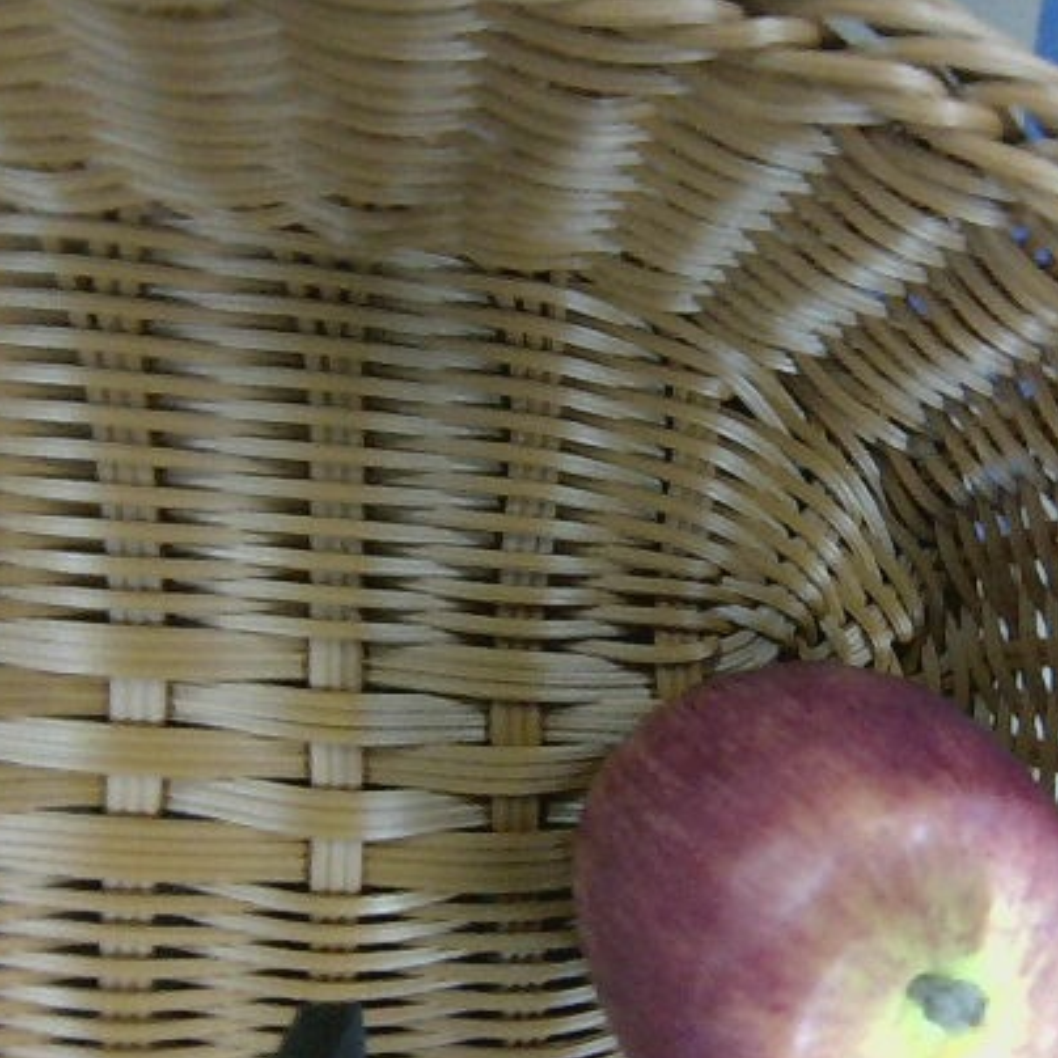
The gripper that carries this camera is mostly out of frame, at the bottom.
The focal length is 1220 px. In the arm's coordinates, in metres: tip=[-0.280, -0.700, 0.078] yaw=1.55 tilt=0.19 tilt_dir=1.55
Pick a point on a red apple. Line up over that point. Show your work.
Red apple: pixel (852, 936)
Spot straight below the gripper: (728, 1022)
Gap right in the picture ≈ 0.015 m
Gap up in the picture ≈ 0.012 m
Picture right, in the arm's axes = (cos(yaw), sin(yaw)) = (cos(1.55), sin(1.55)) = (0.021, 1.000)
Picture up, in the arm's axes = (-sin(yaw), cos(yaw)) = (-1.000, 0.021)
Move = gap right × picture right + gap up × picture up = 0.015 × (0.021, 1.000) + 0.012 × (-1.000, 0.021) = (-0.012, 0.015) m
Target = tip + move = (-0.280, -0.700) + (-0.012, 0.015) = (-0.292, -0.685) m
Length of the move = √((-0.012)² + 0.015²) = 0.019 m
Lined up already (within 0.02 m)? 0.019 < 0.02, so yes
